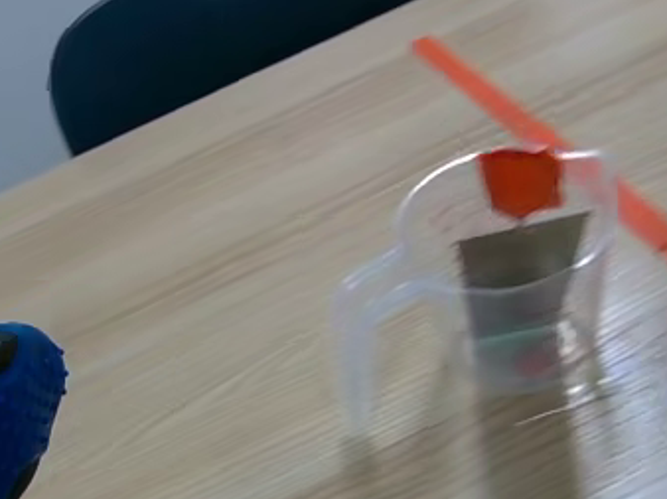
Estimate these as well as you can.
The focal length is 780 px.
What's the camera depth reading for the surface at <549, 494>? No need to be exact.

33 cm

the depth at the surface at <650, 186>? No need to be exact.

45 cm

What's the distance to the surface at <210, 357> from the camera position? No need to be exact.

44 cm

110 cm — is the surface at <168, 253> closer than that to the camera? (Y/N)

Y

